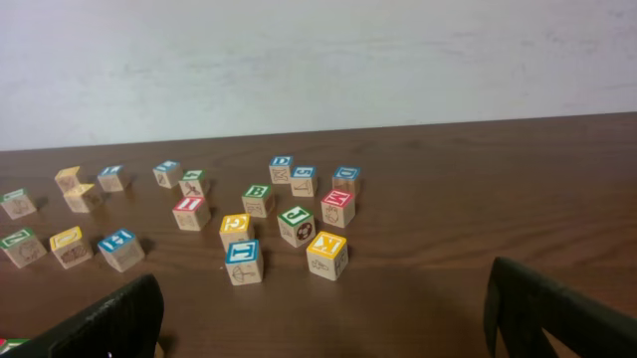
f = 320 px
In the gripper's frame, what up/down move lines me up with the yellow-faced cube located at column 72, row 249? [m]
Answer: down 0.151 meters
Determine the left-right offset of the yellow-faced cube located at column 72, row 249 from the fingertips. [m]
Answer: left 0.274 meters
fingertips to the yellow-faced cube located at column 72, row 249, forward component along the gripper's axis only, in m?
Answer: 0.219 meters
